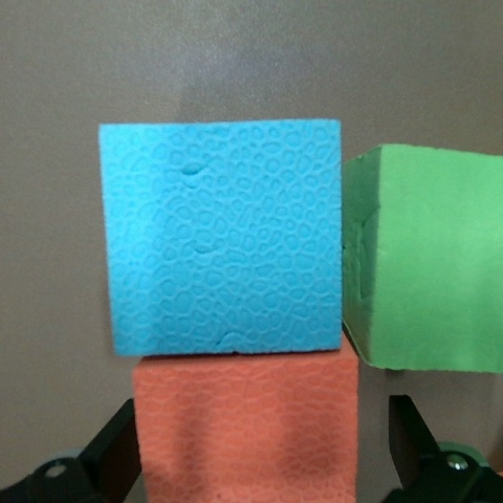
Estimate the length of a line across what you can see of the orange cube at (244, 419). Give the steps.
Physical size ~ 5.7 cm
Edge pixels: (136, 419), (357, 419)
Size in pixels = 357 - 136 = 221 px
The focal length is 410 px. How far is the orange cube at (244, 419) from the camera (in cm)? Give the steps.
Distance from the camera = focal length * physical size / size in pixels = 410 * 5.7 / 221 = 10.6 cm
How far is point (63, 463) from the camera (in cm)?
10.4
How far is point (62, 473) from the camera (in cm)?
10.1
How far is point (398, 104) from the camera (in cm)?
16.2
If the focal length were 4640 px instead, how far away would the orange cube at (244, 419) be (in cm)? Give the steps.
Distance from the camera = focal length * physical size / size in pixels = 4640 * 5.7 / 221 = 119.7 cm
